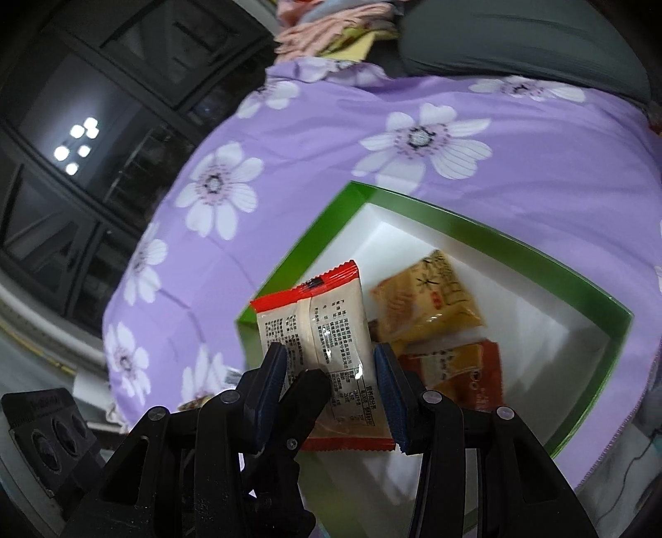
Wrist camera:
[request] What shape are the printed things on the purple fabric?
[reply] Flower-shaped
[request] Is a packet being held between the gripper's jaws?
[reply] Yes, a packet is held between the gripper's jaws.
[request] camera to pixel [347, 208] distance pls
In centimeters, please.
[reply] 26.4
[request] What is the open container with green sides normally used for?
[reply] Holding or storing things
